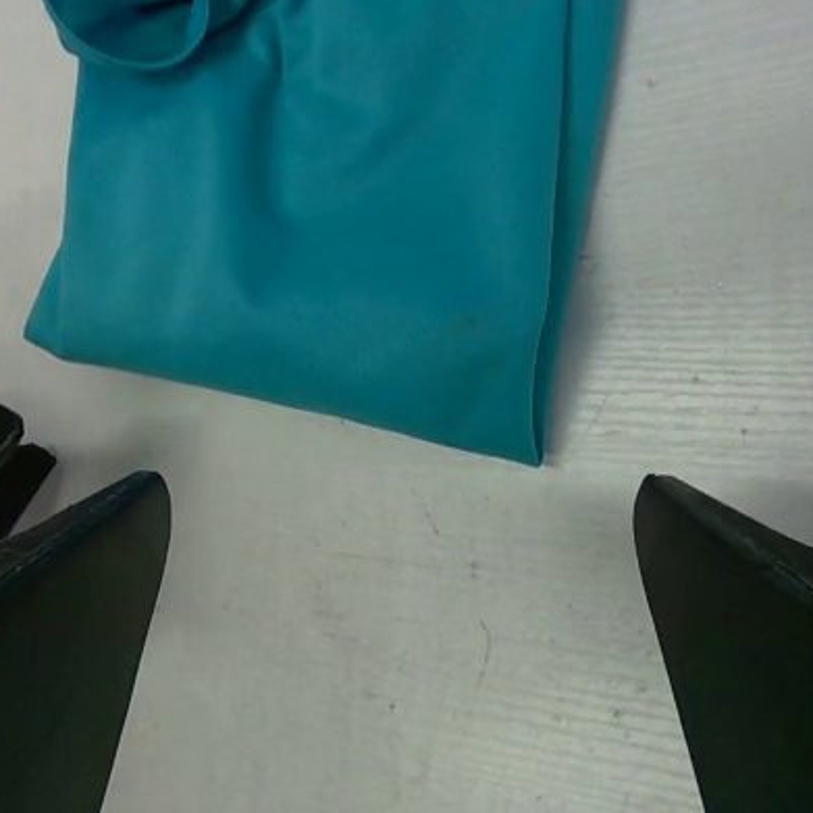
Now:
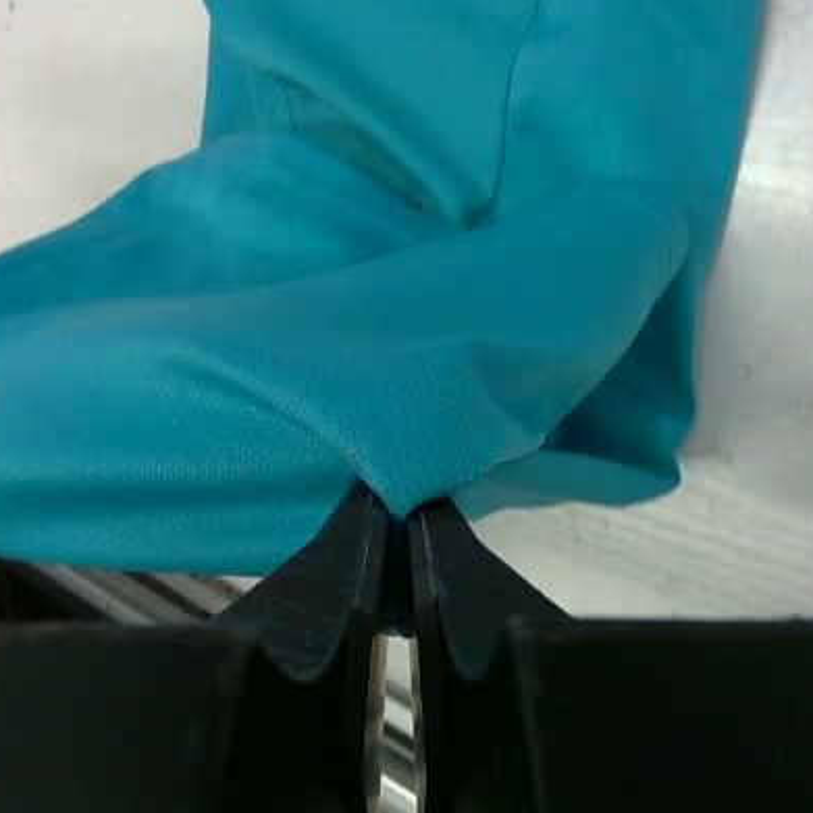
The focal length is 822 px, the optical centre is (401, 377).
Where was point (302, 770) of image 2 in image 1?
on the gripper
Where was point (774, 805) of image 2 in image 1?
on the gripper
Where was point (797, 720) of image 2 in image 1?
on the gripper
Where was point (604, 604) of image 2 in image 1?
out of view
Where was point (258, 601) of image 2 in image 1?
on the gripper
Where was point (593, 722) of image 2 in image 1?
on the gripper
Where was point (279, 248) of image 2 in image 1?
out of view
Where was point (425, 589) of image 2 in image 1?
on the gripper
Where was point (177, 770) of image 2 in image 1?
on the gripper
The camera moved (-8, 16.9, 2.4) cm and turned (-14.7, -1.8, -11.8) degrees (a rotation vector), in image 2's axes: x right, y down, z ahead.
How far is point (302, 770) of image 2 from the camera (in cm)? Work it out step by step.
Match in image 1: it moves with the camera, so can't triangulate
Estimated depth ≈ 5.2 cm
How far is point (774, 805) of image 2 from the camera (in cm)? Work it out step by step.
Match in image 1: it moves with the camera, so can't triangulate
Estimated depth ≈ 2.9 cm
